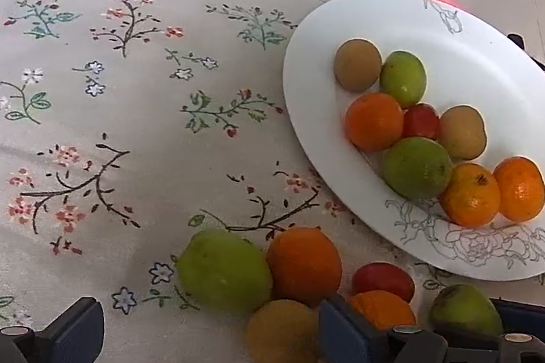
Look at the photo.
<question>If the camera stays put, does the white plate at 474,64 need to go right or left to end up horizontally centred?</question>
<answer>Left.</answer>
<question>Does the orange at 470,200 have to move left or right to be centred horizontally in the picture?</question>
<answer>Left.</answer>
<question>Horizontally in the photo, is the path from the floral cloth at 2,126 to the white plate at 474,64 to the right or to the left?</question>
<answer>Right.</answer>
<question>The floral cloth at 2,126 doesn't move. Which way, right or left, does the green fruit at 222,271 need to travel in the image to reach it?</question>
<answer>Left.</answer>
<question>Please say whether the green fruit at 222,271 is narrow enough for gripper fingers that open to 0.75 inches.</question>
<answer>Nope.</answer>
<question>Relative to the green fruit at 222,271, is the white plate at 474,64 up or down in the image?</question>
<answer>Up.</answer>
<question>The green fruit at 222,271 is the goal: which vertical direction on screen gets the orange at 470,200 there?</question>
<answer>Down.</answer>
